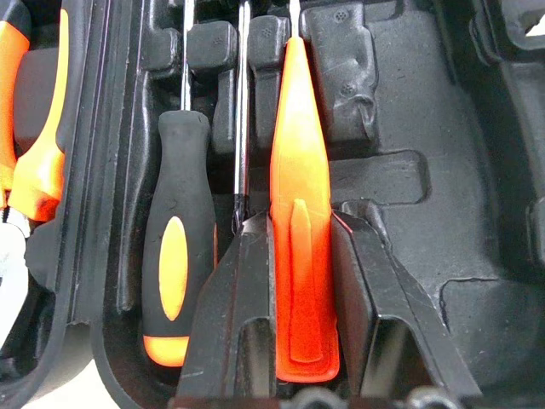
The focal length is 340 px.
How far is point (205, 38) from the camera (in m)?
0.116
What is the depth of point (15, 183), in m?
0.114
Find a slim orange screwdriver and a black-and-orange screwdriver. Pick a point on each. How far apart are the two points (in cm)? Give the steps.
Slim orange screwdriver: at (307, 338), depth ≈ 8.5 cm
Black-and-orange screwdriver: at (180, 234), depth ≈ 9.9 cm
Offset across the image ≈ 4.4 cm
Depth offset = 9.9 − 8.5 = 1.4 cm
Total distance = √(offset across the image² + depth offset²) = √(4.4² + 1.4²) = 4.6 cm
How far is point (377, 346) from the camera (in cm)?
6.1
